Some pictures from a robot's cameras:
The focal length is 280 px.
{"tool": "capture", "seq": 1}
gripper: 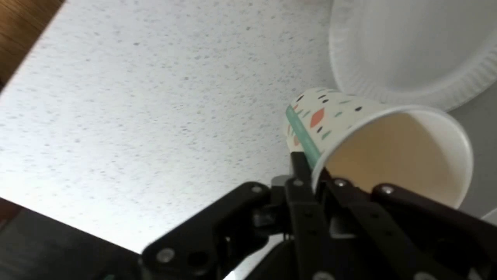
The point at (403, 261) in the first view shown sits 7.4 cm from the camera.
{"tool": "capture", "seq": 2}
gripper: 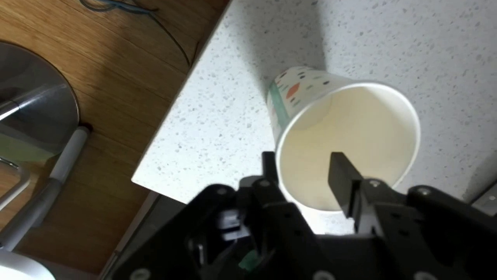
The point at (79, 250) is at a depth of 145.3 cm.
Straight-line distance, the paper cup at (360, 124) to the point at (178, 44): 100.3 cm.
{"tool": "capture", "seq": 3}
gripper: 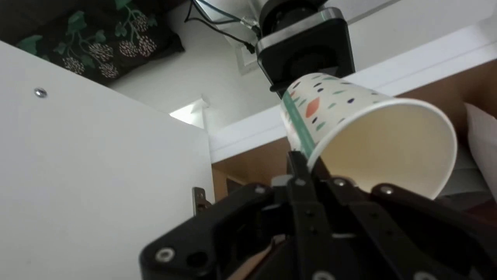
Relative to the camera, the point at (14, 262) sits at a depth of 17.7 cm.
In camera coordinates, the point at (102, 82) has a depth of 114.8 cm.
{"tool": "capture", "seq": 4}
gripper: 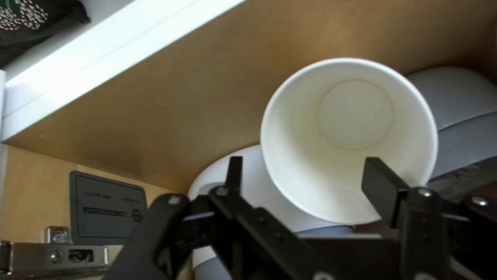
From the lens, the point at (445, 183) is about 26.4 cm away.
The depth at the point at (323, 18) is 17.4 cm.
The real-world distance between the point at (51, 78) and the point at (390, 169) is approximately 20.8 cm.
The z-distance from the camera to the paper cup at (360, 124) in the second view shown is 21.8 cm.
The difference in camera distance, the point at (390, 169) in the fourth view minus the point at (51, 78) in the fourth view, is -3.7 cm.
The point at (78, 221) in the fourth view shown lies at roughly 20.3 cm from the camera.
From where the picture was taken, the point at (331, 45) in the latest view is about 19.9 cm away.
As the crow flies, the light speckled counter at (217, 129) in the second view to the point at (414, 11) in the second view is 20.0 cm.
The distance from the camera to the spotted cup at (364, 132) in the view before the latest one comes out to 21.7 cm.
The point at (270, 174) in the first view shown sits 35.5 cm from the camera.
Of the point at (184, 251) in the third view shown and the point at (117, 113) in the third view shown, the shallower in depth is the point at (184, 251) in the third view shown.
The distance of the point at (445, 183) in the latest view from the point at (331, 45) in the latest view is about 17.5 cm.
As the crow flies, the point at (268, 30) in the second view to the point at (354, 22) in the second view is 7.5 cm.
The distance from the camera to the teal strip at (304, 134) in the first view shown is 18.1 cm.
